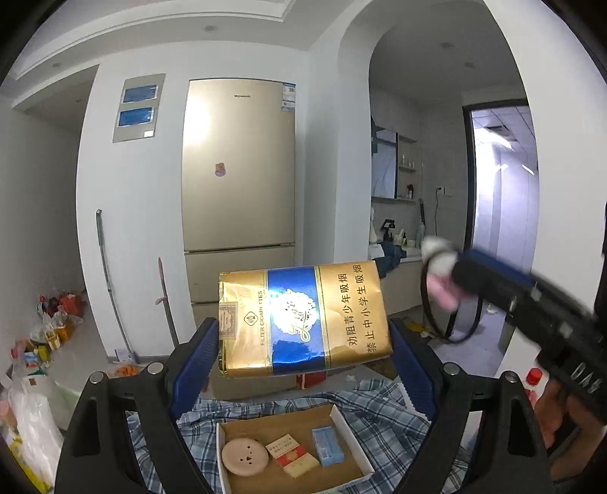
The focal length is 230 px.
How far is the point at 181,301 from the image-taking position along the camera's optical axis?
4.873ft

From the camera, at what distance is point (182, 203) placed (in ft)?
2.975

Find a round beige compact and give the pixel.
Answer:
(244, 456)

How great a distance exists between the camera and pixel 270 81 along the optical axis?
0.898 meters

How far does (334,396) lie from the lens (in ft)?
1.466

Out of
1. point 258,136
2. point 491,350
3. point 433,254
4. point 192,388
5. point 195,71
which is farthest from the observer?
point 491,350

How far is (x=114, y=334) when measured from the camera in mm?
1303

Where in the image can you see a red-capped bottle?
[533, 380]

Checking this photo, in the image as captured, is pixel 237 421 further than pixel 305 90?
No

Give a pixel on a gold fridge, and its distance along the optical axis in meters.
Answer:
(238, 212), 1.008 meters

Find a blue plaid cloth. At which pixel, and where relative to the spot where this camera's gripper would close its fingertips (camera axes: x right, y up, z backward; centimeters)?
(383,410), offset (17.1, -29.2, -26.5)

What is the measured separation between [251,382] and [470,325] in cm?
226.6

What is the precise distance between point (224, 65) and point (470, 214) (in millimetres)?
2285

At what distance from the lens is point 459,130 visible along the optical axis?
1.497m

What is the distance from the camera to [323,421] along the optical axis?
40.5 centimetres

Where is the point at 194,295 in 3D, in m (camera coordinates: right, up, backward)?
(-0.517, -0.187, -1.016)

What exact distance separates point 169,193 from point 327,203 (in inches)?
40.29

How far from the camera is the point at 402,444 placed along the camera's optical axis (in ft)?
1.062

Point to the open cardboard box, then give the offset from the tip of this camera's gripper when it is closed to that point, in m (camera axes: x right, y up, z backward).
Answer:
(341, 422), offset (0.076, -0.295, -0.243)

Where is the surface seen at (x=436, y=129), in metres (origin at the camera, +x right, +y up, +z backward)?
(1.274, 1.211, -1.715)

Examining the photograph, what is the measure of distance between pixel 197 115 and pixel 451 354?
8.090 ft

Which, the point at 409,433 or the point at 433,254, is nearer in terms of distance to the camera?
the point at 433,254

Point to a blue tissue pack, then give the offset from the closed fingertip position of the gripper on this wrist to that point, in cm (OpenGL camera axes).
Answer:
(327,447), offset (4.5, -31.5, -18.9)
